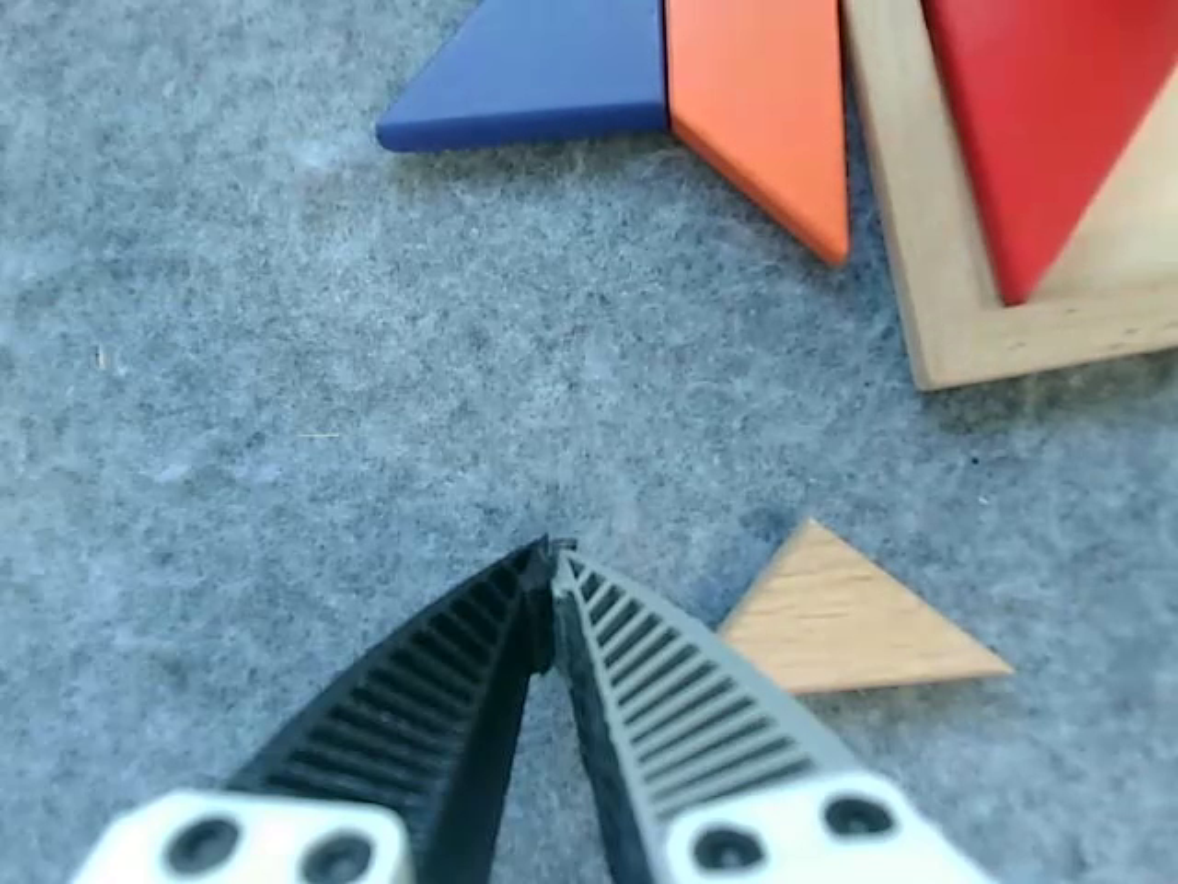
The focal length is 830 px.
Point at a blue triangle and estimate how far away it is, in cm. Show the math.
Pixel: (534, 69)
Edges: (417, 77), (663, 64)
Apparent size = √((663 − 417)² + (77 − 64)²) = 246 px
Physical size ≈ 3.8 cm
Depth = focal length × physical size ÷ apparent size = 830 × 3.8 ÷ 246 = 12.8 cm
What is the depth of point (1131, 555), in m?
0.118
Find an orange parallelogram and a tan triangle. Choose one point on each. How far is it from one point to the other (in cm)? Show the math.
Orange parallelogram: pixel (755, 74), depth ≈ 12.0 cm
Tan triangle: pixel (823, 621), depth ≈ 11.6 cm
Difference across the image ≈ 7.8 cm
Depth difference = 12.0 − 11.6 = 0.4 cm
Total distance = √(difference across the image² + depth difference²) = √(7.8² + 0.4²) = 7.8 cm
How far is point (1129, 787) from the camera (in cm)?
11.6
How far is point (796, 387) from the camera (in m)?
0.125
